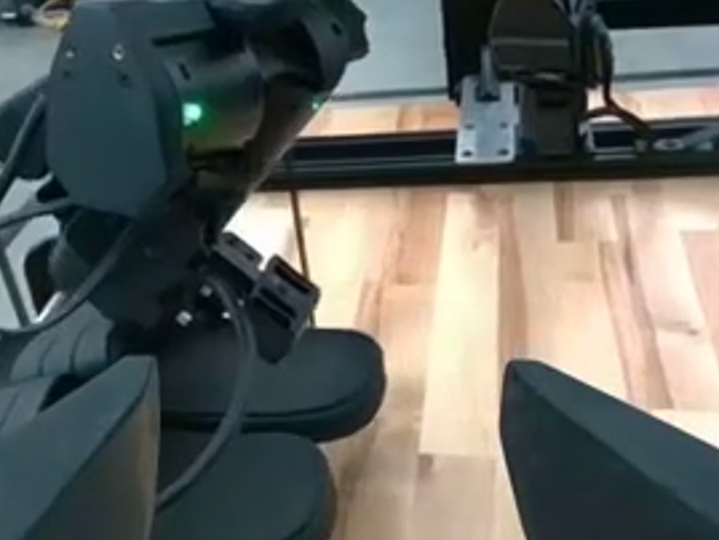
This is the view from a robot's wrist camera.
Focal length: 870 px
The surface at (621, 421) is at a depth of 9.0 centimetres.
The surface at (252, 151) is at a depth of 37.1 centimetres.
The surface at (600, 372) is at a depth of 56.8 centimetres.
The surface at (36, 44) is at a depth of 420.9 centimetres.
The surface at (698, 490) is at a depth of 7.5 centimetres.
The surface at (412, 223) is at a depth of 73.9 centimetres.
